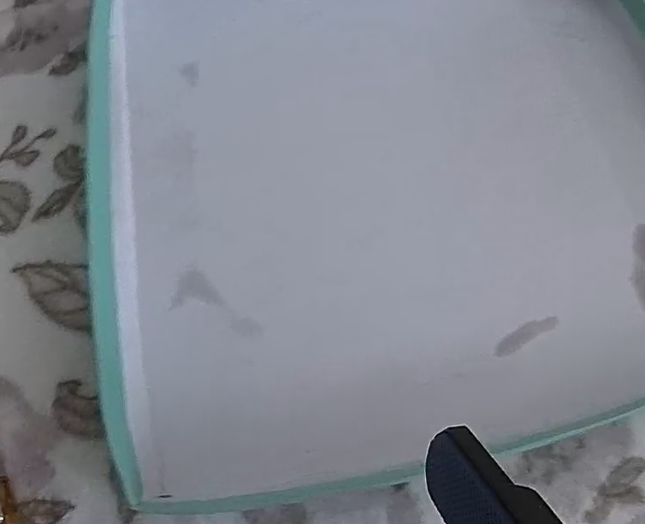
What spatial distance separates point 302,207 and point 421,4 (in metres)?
0.134

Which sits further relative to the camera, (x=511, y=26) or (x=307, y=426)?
(x=511, y=26)

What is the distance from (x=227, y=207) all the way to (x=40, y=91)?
10.5 centimetres

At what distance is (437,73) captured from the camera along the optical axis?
0.732 feet

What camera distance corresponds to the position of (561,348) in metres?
0.185

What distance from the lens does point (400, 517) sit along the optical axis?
0.157 metres

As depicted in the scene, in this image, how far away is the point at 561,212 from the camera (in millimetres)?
206

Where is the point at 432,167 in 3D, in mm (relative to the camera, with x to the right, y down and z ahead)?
(44, -37, 203)

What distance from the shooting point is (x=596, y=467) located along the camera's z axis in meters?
0.172

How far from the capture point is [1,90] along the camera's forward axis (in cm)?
19.7

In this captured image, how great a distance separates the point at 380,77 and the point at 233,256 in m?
0.103

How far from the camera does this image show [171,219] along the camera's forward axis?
0.594 feet

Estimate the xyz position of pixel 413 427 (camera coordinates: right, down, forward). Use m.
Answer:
(0.032, 0.054, 0.167)

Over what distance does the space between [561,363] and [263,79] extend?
0.535ft

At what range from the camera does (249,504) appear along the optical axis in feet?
0.436

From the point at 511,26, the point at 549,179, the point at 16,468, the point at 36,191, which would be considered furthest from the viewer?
the point at 511,26

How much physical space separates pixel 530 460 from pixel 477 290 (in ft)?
0.212

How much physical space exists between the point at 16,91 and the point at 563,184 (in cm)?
24.4

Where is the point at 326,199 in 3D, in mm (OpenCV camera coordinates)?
(2, -23, 192)

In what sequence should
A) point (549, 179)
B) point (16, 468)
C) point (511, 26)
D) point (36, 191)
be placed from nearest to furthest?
point (16, 468) < point (36, 191) < point (549, 179) < point (511, 26)

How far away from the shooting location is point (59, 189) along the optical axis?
183 millimetres

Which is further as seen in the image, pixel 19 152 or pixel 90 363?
pixel 19 152

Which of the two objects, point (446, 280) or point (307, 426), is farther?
point (446, 280)
